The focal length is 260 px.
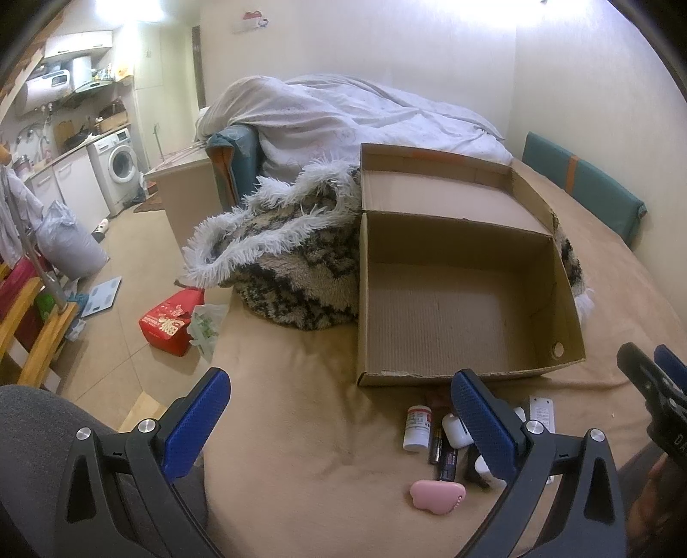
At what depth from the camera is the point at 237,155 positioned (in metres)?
0.467

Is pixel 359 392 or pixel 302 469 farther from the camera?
pixel 359 392

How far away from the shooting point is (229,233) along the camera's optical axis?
0.400 metres

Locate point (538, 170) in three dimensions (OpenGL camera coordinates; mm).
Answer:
(1160, 718, -1116)

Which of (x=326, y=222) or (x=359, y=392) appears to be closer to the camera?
(x=359, y=392)

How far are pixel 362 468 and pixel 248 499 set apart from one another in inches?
4.90

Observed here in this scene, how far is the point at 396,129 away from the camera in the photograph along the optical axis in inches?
36.07

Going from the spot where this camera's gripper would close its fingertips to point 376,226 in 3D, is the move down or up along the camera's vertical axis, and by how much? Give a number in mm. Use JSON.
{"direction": "up", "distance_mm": 114}

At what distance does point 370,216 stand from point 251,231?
0.628ft

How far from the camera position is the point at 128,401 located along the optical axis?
66.7 centimetres

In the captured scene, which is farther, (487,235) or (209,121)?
(209,121)

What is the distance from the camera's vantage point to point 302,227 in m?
0.346

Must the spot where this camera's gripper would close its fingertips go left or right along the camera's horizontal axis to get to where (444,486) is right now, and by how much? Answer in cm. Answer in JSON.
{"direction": "right", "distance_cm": 10.0}

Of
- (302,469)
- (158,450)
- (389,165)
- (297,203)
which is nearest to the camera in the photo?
(158,450)

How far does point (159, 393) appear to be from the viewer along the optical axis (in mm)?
710

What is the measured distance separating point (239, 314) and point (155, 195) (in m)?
2.590

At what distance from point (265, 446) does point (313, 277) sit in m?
0.214

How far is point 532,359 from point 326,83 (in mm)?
1540

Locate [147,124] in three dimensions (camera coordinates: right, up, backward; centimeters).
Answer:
(-216.2, 187.3, -190.3)

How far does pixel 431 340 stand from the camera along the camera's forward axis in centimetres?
33.1

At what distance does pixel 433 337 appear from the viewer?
1.094ft

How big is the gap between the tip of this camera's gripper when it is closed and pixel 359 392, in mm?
182

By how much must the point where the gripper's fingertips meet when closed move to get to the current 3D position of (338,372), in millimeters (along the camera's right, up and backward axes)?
(-3, -63, -181)

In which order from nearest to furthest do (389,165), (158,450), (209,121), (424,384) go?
(158,450), (424,384), (389,165), (209,121)

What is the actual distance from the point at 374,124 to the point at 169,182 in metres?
0.877

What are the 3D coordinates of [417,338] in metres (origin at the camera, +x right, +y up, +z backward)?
(0.099, -0.061, -0.333)

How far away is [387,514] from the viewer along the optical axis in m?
0.190
